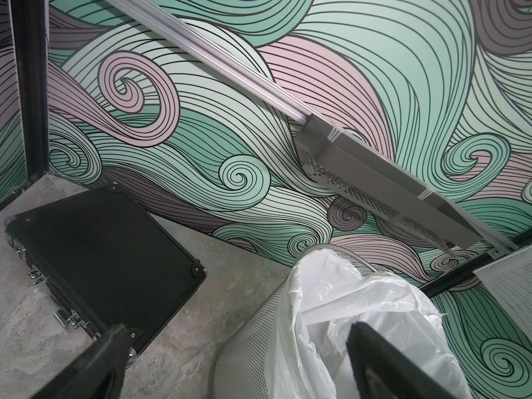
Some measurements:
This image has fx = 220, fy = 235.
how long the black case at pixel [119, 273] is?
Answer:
approximately 29.8 cm
